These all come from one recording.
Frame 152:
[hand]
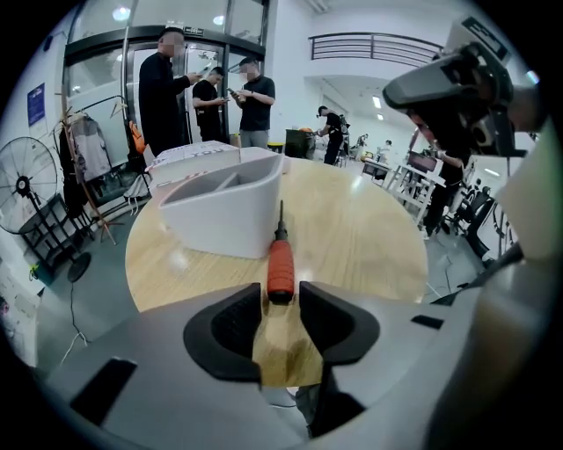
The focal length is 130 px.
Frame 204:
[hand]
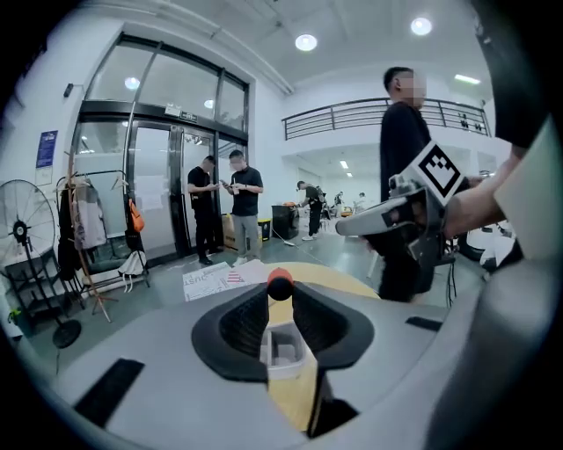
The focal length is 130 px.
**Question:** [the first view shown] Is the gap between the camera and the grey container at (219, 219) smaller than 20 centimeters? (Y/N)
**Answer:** Y.

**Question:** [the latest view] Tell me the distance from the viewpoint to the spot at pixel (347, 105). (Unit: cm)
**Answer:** 264.5 centimeters.

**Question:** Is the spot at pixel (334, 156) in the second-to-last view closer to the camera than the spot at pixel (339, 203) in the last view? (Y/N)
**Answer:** Y.

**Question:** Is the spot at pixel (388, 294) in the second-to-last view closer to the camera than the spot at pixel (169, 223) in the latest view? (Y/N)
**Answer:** Y.

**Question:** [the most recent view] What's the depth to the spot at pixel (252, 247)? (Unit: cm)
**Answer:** 192.5 centimeters.

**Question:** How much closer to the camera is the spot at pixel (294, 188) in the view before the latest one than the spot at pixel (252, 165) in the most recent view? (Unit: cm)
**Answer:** 278.5 centimeters.

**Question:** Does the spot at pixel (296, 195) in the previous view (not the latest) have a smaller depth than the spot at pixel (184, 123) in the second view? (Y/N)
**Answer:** Y.

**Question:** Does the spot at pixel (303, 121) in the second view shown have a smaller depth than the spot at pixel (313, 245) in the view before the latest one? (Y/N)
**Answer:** N.

